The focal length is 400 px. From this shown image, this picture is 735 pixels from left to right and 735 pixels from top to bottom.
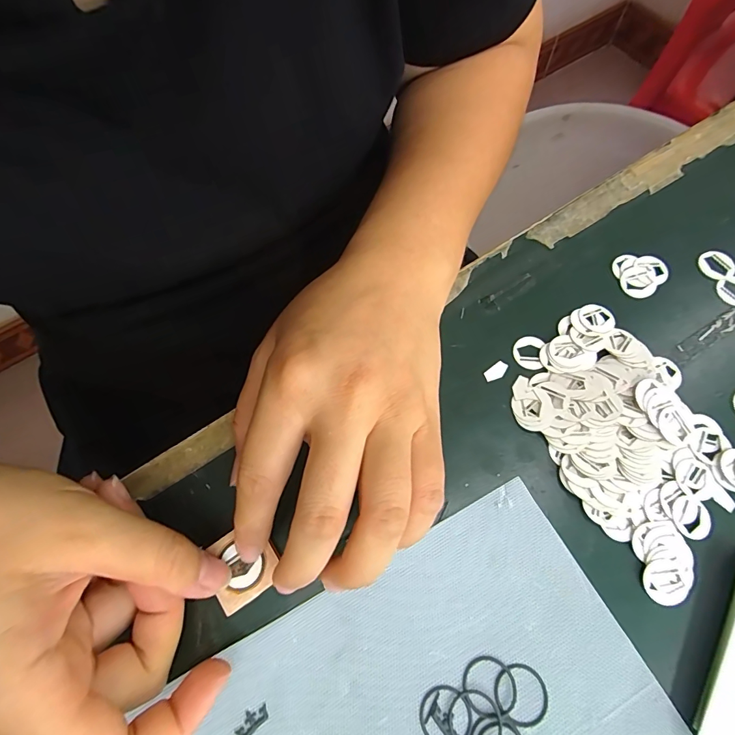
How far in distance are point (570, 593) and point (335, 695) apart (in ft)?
0.35

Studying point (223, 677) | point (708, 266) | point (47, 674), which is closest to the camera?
point (47, 674)

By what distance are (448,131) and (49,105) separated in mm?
182

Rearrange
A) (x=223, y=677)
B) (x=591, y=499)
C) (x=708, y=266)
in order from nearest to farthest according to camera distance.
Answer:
(x=223, y=677) → (x=591, y=499) → (x=708, y=266)

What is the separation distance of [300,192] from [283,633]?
215mm

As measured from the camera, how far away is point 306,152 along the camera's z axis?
0.680 feet

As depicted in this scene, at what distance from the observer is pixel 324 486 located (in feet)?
0.44

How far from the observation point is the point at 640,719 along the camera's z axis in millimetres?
155

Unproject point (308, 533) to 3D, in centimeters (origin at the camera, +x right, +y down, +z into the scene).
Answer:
(-2.0, 5.6, 13.4)

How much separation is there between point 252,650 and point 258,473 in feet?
0.27

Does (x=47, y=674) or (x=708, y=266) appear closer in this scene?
(x=47, y=674)

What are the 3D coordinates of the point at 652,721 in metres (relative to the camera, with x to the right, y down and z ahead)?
(0.110, 0.137, 0.155)

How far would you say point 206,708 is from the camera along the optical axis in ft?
0.48

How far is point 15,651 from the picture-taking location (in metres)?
0.12

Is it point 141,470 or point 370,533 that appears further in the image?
point 141,470

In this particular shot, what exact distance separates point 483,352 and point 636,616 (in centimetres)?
13.1

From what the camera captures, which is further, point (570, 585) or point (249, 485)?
point (570, 585)

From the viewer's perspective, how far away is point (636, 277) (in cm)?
21.9

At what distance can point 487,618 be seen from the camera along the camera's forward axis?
0.17m

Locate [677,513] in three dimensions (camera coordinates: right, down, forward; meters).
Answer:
(0.138, 0.065, 0.178)

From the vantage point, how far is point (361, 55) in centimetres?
19.3

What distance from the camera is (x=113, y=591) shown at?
16.1cm

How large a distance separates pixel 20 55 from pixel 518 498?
253 mm
